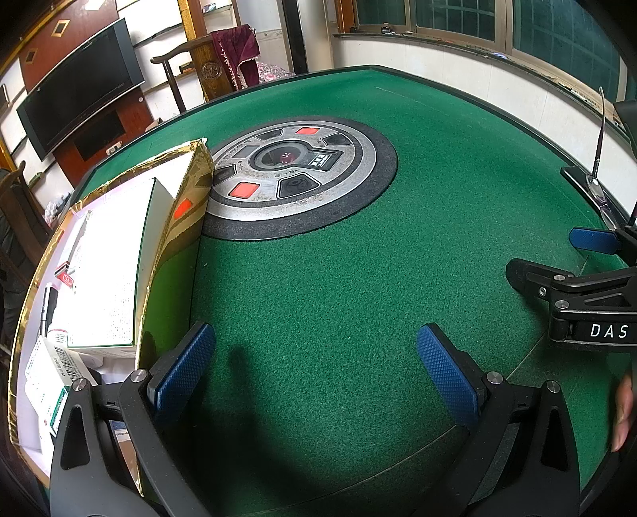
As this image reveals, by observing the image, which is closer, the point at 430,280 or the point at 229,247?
the point at 430,280

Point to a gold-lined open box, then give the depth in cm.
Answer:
(167, 238), 13.0 cm

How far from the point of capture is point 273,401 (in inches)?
4.04

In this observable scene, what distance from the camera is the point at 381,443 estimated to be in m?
0.085

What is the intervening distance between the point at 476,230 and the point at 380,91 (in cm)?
35.8

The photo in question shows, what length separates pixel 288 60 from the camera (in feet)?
4.578

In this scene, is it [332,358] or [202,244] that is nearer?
[332,358]

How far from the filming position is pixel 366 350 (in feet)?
0.376

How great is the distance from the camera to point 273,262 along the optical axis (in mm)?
153

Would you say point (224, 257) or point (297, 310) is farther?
point (224, 257)

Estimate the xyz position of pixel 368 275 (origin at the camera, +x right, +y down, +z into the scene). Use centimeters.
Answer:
(3.1, 0.8, 14.2)

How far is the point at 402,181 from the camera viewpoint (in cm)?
19.3

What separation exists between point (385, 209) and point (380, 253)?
4.1cm

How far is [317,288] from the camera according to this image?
13.9 cm

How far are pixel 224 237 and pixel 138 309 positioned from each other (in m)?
0.086

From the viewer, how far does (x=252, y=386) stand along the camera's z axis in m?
0.108

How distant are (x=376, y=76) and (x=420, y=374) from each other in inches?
24.26

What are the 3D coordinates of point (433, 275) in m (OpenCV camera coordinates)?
(0.071, 0.009, 0.137)
